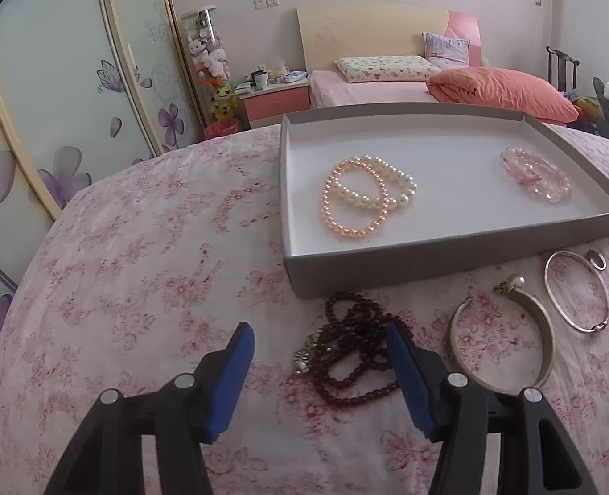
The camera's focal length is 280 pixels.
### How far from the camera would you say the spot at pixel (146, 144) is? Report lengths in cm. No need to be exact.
Roughly 120 cm.

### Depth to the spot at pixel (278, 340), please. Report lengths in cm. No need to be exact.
Roughly 14 cm.

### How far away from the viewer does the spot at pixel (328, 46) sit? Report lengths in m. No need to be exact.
Roughly 1.59 m.

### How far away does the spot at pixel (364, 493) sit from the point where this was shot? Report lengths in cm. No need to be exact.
Roughly 8 cm.

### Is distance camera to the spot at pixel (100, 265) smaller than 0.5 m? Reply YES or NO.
YES.

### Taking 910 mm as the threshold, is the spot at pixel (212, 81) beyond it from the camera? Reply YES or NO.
YES.

